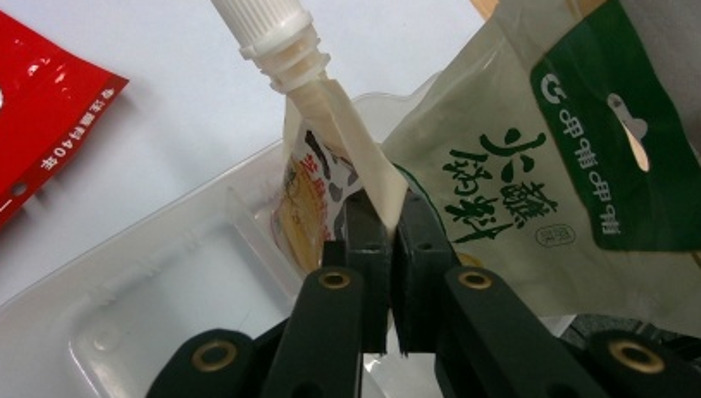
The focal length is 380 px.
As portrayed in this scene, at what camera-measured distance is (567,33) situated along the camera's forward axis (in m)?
0.117

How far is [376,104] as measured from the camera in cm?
26.7

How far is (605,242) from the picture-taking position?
0.436 feet

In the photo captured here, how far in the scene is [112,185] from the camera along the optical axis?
21.0cm

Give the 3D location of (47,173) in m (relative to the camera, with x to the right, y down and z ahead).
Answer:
(-0.157, -0.013, 0.192)

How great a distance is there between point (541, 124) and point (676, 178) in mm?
49

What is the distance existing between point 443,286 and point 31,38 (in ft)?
0.896

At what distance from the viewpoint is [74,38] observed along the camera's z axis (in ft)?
0.736

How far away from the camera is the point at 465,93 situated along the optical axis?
0.165 m

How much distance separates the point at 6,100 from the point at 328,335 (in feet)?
0.819

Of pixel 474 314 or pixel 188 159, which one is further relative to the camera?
pixel 188 159

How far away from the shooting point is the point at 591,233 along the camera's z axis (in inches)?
5.40

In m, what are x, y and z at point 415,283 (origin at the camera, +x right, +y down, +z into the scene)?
(0.013, 0.017, 0.076)

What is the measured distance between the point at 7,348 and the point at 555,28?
0.892ft

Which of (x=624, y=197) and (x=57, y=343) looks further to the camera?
(x=57, y=343)

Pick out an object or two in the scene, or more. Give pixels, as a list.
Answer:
- spouted pouch [329,162]

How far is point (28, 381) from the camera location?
0.588 feet

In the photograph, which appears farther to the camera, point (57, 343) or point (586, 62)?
point (57, 343)
